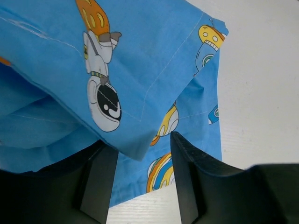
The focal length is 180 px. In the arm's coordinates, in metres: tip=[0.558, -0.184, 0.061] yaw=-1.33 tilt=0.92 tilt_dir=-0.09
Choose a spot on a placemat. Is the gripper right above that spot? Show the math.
Placemat: pixel (135, 140)
Going straight down, the gripper lands at: (143, 134)
Gap right in the image: about -0.012 m
Gap up in the image: about -0.001 m
Image right, in the arm's axes = (cos(yaw), sin(yaw)) = (cos(-1.33), sin(-1.33)) = (0.238, -0.971)
Image up, in the arm's axes = (-sin(yaw), cos(yaw)) = (0.971, 0.238)
Move = gap right * image right + gap up * image up = -0.012 * (0.238, -0.971) + (-0.001) * (0.971, 0.238) = (-0.004, 0.011) m
New position = tip + move = (0.558, -0.184) + (-0.004, 0.011) = (0.554, -0.173) m
Length of the move = sqrt((-0.004)^2 + 0.011^2) = 0.012 m
Lined up (within 0.02 m)? 0.012 < 0.02, so yes
